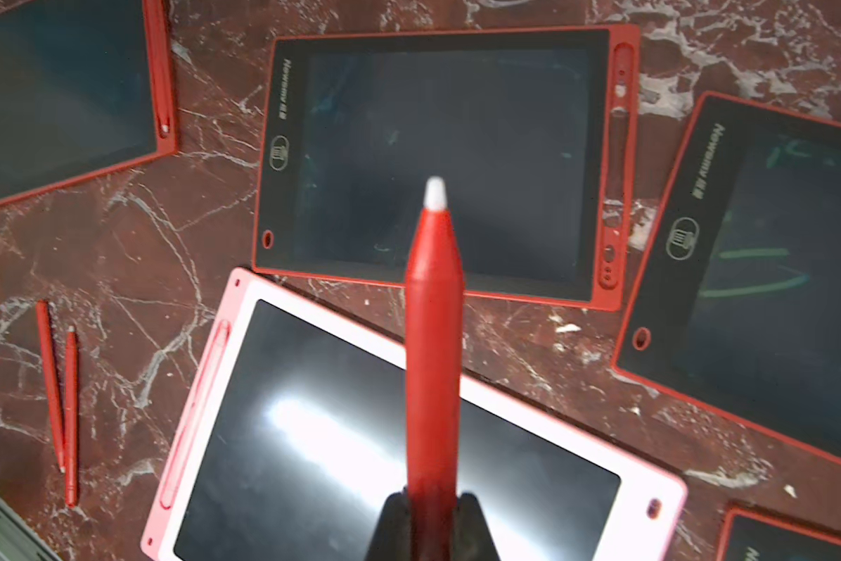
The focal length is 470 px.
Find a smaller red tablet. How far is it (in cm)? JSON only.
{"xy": [58, 72], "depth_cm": 35.8}
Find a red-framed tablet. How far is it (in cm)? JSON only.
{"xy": [503, 110], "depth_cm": 27.0}
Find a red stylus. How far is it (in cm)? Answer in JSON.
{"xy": [433, 290], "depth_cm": 7.4}
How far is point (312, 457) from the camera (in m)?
0.287
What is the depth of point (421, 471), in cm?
8.4
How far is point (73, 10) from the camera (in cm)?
35.8
